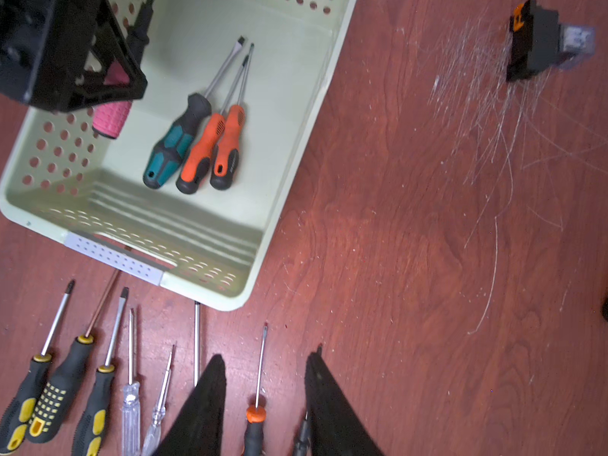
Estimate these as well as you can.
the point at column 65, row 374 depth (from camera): 223 mm
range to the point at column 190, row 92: 264 mm
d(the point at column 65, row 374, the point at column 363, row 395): 299 mm
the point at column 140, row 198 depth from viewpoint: 252 mm
